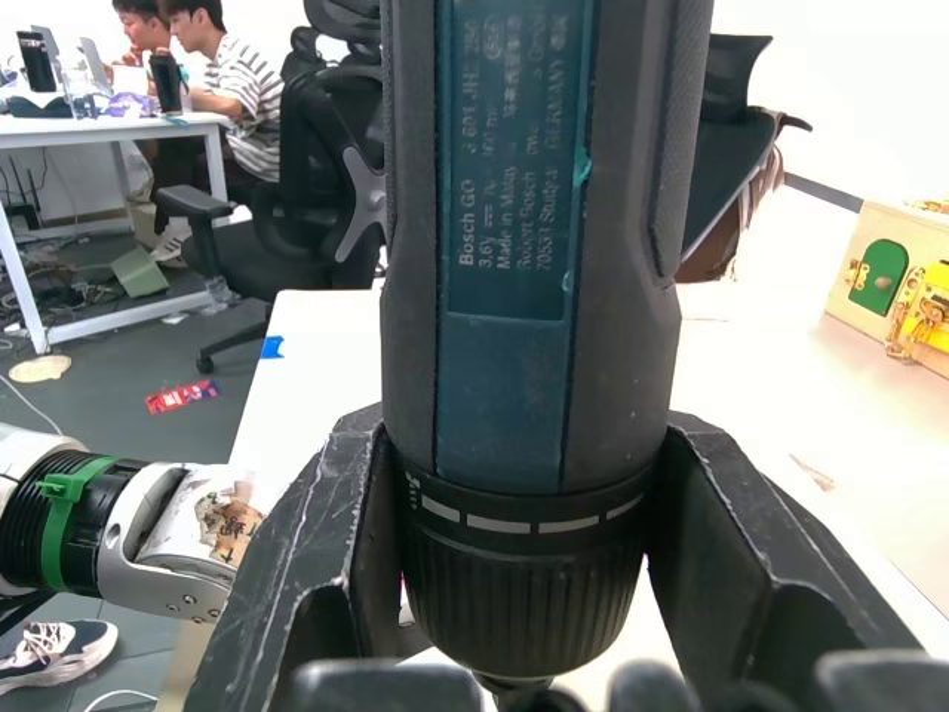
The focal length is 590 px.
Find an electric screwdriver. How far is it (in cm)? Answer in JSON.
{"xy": [544, 114], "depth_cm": 5.7}
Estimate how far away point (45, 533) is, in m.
0.219
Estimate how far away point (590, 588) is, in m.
0.075
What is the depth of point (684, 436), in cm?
7.5
